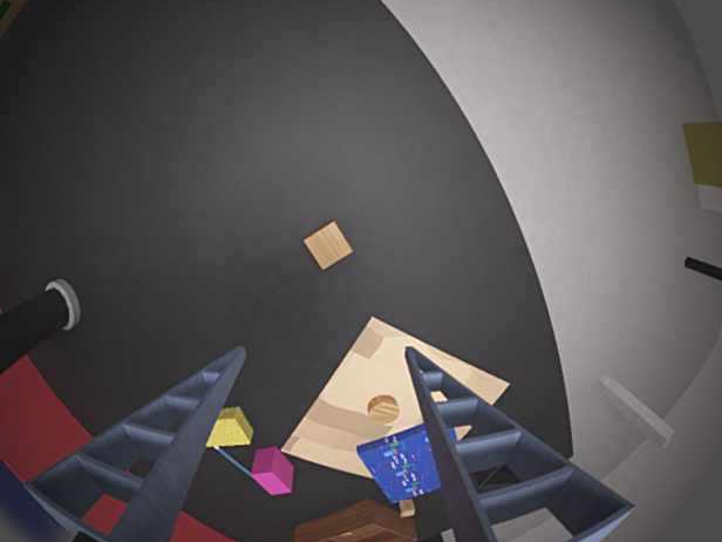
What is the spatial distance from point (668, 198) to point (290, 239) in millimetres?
2639

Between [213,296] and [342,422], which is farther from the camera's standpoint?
[342,422]

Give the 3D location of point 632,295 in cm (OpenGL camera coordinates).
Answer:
(192.2, -16.2, -144.0)

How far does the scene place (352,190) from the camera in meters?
0.341

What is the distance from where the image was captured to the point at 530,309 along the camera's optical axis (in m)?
0.413

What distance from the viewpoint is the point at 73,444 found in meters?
0.351

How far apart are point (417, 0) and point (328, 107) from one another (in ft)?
3.938

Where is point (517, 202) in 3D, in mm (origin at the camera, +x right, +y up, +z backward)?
(716, 315, -1186)

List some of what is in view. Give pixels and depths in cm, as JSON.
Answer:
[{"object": "pencil", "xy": [233, 460], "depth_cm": 43.8}, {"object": "block", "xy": [272, 471], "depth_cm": 38.7}, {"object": "bin", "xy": [360, 539], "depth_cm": 57.1}, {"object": "sponge", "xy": [231, 427], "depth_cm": 37.7}, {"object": "cylinder", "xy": [382, 410], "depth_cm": 40.8}, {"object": "cube", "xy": [328, 244], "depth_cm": 31.7}]

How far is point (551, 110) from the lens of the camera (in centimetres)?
107.8

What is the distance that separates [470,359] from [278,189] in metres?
0.372

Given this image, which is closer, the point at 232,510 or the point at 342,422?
the point at 342,422

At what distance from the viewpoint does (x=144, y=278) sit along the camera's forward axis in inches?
13.40

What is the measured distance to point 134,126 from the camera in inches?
11.11

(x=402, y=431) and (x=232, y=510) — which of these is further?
(x=232, y=510)

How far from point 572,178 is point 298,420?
1.577 meters

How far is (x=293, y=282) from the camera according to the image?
0.364 meters

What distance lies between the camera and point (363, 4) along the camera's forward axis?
0.273 metres
